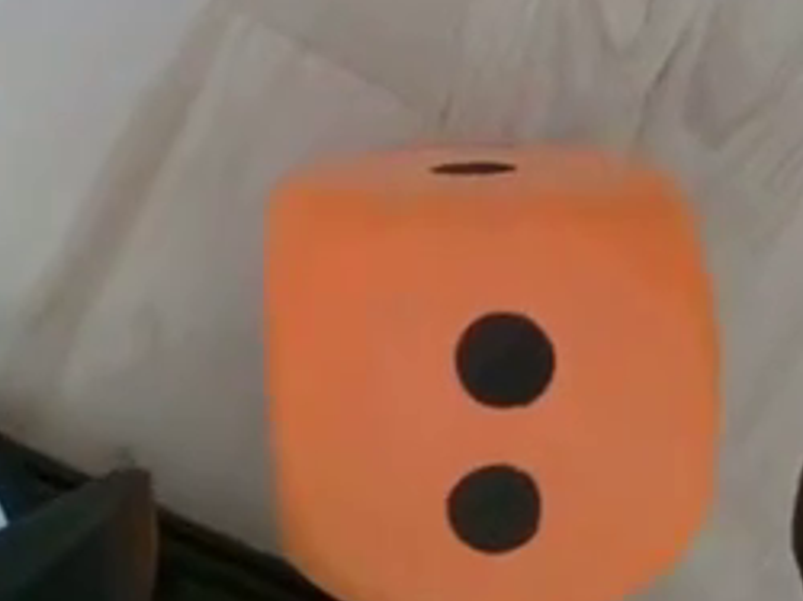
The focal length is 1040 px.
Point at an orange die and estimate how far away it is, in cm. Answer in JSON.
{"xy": [489, 316], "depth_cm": 17.5}
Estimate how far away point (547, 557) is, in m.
0.18
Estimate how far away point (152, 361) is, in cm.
25.8
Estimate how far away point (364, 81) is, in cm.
23.8
